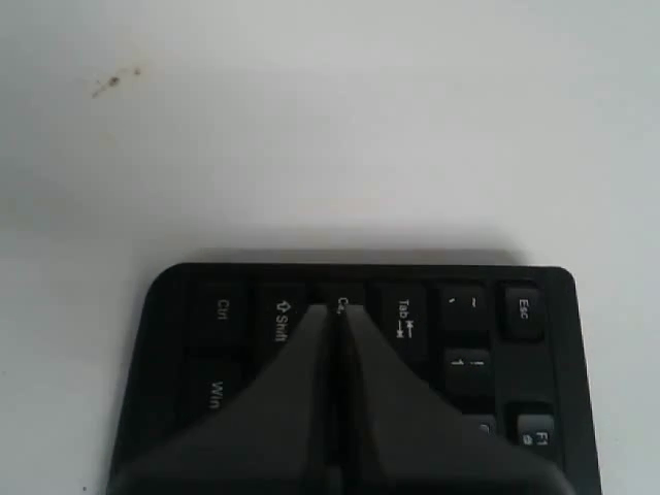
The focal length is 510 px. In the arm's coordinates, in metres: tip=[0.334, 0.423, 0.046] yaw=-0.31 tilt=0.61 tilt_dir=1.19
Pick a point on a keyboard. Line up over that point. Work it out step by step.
Keyboard: at (489, 334)
Where the gripper would land: (322, 365)
Gap right in the image ≈ 0.051 m
Gap up in the image ≈ 0.010 m
Image right, in the arm's axes = (cos(yaw), sin(yaw)) = (cos(-0.31), sin(-0.31)) = (0.952, -0.305)
Image up, in the arm's axes = (-sin(yaw), cos(yaw)) = (0.305, 0.952)
Move = gap right × image right + gap up × image up = 0.051 × (0.952, -0.305) + 0.010 × (0.305, 0.952) = (0.052, -0.006) m
New position = tip + move = (0.334, 0.423) + (0.052, -0.006) = (0.386, 0.417) m
Length of the move = √(0.052² + (-0.006)²) = 0.052 m
Lined up to begin with (within 0.02 m)? 0.052 ≥ 0.02, so no
